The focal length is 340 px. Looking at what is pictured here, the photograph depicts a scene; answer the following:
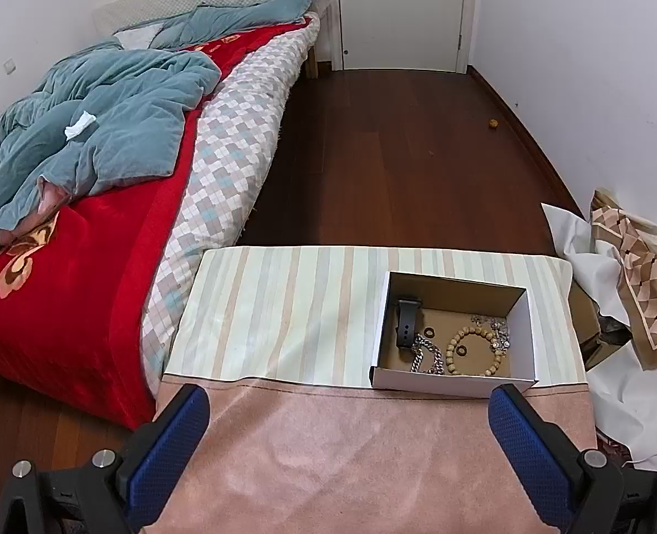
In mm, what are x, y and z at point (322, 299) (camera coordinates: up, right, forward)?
(-43, -8, 451)

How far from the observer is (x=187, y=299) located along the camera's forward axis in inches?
18.48

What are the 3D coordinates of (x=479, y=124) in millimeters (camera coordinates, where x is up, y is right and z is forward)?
(755, 774, 1536)

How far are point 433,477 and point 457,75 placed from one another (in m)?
2.40

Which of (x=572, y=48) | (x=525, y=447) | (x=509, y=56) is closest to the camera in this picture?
(x=525, y=447)

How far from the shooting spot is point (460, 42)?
1797mm

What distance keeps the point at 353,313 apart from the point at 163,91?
0.67 meters

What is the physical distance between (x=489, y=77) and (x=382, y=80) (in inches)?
26.65

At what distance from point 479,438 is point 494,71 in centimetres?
202.4

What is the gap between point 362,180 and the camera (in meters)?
1.29

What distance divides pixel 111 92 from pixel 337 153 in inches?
37.29

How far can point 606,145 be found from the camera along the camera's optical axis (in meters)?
0.80

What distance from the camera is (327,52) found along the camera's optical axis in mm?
1952

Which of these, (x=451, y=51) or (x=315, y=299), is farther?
(x=451, y=51)

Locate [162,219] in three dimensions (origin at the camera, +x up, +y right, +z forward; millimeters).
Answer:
(81, -275, 514)

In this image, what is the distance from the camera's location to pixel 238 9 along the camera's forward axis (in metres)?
1.43

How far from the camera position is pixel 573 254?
2.420 ft

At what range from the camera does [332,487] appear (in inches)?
12.17

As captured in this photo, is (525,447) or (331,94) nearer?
(525,447)

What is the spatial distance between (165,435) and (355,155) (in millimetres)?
1424

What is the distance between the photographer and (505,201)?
118.1cm

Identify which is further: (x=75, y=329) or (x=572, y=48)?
(x=572, y=48)

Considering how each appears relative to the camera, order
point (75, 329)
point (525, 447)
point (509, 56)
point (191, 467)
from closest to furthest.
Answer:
point (525, 447) < point (191, 467) < point (75, 329) < point (509, 56)
